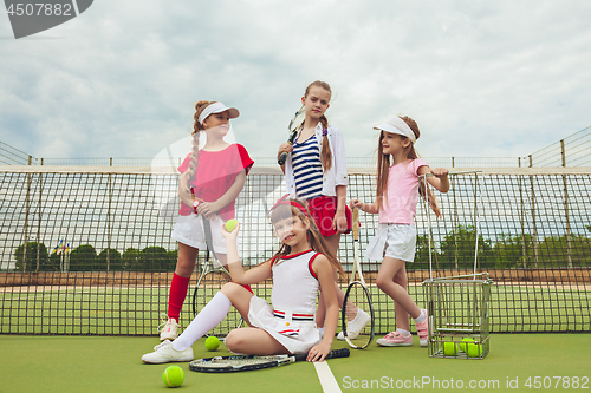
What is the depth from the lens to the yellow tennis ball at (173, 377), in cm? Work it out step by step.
Edge pixels: (173, 365), (173, 387)
Real size across the line of sight ≈ 10.1 cm
Size in the image = 387 − 365 = 22 px
Focal length ≈ 420 px
Distance from the camera = focal length × real size / size in the image = 420 × 10.1 / 22 = 192.8 cm
